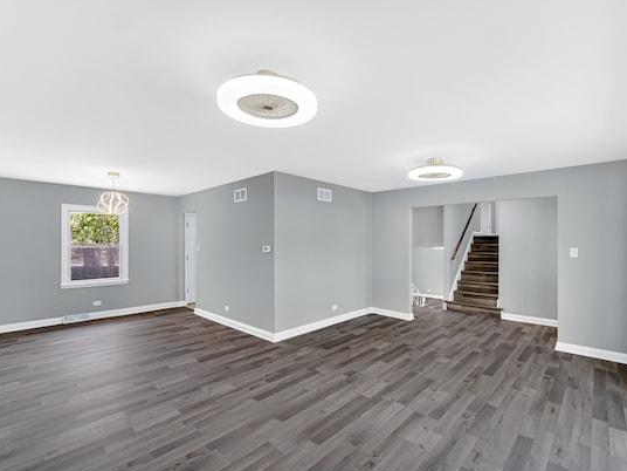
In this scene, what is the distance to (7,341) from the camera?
4.53 metres

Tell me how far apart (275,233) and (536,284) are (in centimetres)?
473

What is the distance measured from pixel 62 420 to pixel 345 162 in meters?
3.78

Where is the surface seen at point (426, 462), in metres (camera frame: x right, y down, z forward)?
(0.75, 1.49, 2.04)

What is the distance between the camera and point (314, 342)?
4.49 meters

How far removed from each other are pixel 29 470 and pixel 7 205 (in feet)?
15.9

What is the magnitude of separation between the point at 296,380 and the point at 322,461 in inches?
48.7

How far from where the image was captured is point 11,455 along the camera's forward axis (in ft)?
7.00

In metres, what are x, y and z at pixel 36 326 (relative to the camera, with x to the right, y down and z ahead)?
(-4.69, 1.54, 5.31)

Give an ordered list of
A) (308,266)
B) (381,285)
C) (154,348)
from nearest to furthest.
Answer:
(154,348)
(308,266)
(381,285)

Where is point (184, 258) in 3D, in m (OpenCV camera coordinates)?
(-2.95, 0.52, 7.15)

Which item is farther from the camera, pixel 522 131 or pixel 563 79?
pixel 522 131

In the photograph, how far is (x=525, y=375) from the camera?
3.39 meters

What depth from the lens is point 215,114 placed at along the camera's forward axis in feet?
8.35

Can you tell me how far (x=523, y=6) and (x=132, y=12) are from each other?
1723 millimetres

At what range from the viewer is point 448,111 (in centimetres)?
244

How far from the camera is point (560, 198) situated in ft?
13.8

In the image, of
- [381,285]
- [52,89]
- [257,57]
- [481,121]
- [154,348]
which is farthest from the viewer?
[381,285]

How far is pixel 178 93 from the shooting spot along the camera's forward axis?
218 centimetres

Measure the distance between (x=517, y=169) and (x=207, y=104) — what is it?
411 cm

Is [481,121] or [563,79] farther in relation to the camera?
[481,121]

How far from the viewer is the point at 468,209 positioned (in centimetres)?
838

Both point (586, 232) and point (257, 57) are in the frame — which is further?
point (586, 232)
